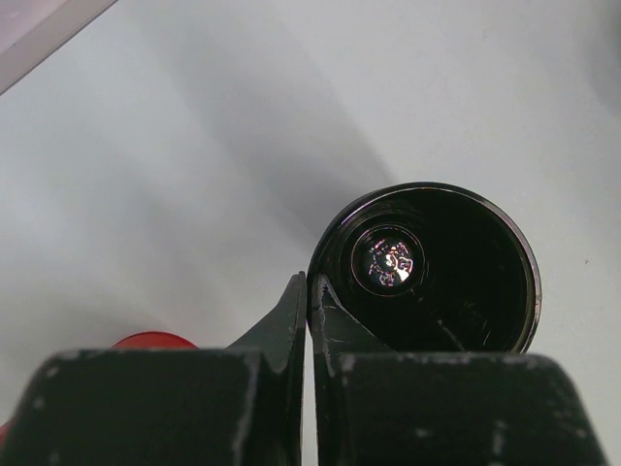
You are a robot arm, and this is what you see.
point (232, 298) range from camera: 30 centimeters.
point (71, 157) depth estimate: 29 centimeters.
straight-line distance point (71, 157) to point (84, 32): 9 centimeters.
depth of point (84, 32): 28 centimeters.
depth to point (277, 217): 29 centimeters.
farther object (point (572, 427) | point (275, 106)): Point (275, 106).
